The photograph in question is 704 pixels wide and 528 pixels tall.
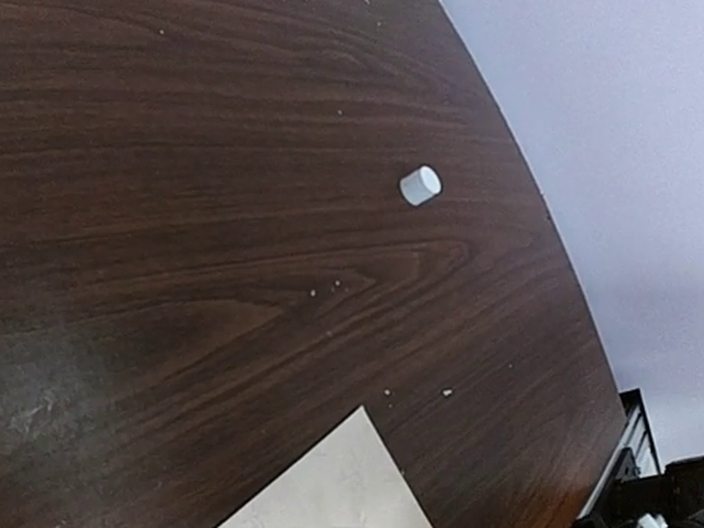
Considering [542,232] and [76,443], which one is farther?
[542,232]

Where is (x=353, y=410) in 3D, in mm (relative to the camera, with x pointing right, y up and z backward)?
(1, -81, -278)

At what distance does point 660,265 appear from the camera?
1.973ft

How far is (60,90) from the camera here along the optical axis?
22.6 centimetres

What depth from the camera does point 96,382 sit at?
0.618 ft

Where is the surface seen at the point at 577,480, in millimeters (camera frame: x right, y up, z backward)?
(222, -207, -436)

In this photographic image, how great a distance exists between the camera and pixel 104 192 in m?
0.224

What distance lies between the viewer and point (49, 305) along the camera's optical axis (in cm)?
18.6

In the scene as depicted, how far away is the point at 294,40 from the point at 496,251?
26.5 centimetres

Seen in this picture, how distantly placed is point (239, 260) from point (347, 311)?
7.6cm

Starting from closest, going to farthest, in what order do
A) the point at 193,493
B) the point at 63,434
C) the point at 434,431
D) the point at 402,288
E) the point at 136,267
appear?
the point at 63,434, the point at 193,493, the point at 136,267, the point at 434,431, the point at 402,288

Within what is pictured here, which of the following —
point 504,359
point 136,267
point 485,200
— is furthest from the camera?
point 485,200

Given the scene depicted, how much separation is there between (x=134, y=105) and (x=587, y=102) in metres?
0.599

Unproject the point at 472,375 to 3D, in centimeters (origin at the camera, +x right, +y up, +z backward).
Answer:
(9.0, -8.2, -37.0)

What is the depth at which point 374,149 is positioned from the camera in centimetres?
39.7

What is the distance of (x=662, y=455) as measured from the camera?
0.618 meters

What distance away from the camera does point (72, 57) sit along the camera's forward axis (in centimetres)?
23.7

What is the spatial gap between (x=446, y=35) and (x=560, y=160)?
0.233m

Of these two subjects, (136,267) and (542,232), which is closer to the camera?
(136,267)

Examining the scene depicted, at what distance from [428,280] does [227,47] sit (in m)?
0.220

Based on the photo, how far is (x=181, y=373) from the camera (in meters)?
0.217

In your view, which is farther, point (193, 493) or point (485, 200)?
point (485, 200)

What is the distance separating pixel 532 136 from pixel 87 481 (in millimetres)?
696
